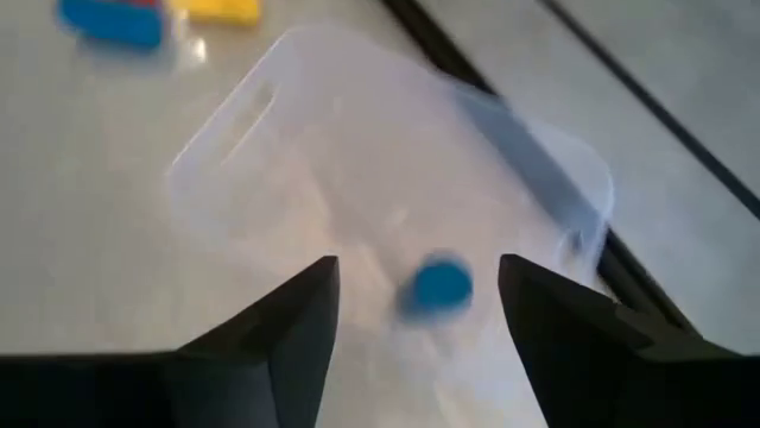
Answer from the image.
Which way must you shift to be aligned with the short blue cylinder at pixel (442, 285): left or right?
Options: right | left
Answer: right
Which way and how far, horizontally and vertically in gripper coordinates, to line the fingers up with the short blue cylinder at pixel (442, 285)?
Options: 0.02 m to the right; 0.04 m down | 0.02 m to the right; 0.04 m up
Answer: 0.02 m to the right; 0.04 m down
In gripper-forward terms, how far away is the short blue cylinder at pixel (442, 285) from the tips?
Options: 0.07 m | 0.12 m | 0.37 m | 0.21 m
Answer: 0.07 m
